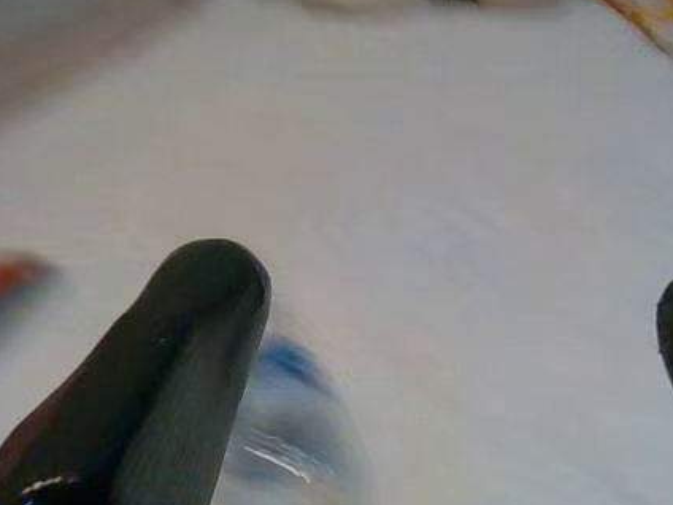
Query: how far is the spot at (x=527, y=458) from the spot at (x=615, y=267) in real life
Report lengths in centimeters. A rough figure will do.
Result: ~19 centimeters
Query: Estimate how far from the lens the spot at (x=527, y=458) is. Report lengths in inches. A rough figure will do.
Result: ~12 inches
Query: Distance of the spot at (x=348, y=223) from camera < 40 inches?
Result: yes
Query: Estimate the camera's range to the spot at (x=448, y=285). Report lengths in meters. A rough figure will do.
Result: ~0.42 meters
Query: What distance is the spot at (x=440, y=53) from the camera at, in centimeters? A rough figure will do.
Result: ~88 centimeters
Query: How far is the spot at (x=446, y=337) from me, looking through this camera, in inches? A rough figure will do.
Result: ~15 inches
